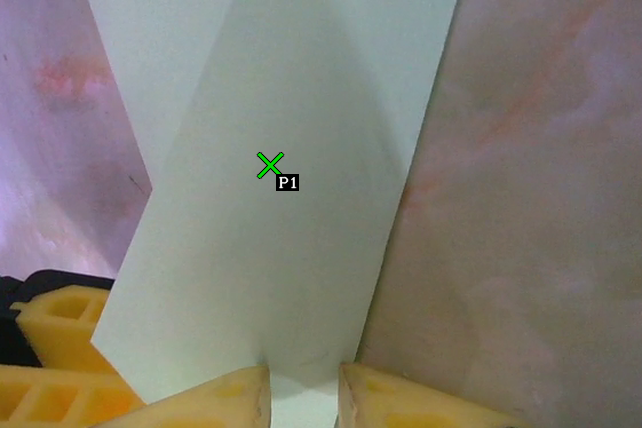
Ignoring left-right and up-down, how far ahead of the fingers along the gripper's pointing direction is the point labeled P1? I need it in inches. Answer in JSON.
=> {"answer_in": 0.4}
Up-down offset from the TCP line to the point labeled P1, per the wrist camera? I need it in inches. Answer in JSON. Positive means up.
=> {"up_in": 1.8}
